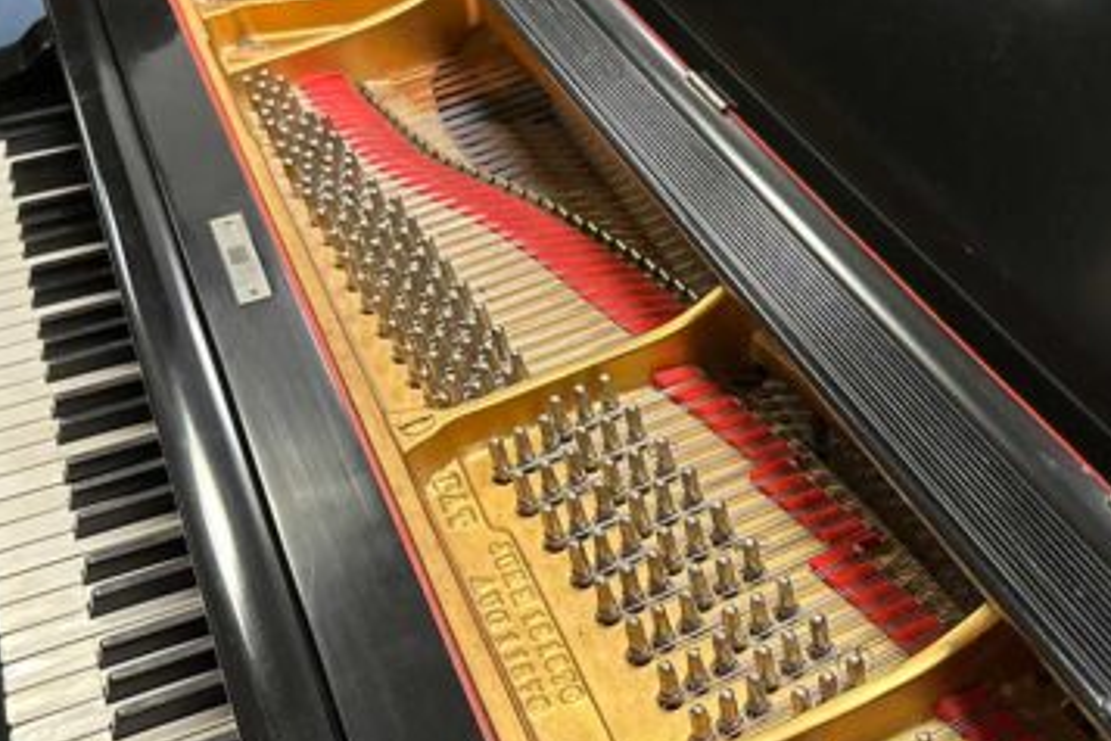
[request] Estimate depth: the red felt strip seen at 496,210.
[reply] 1.59 metres
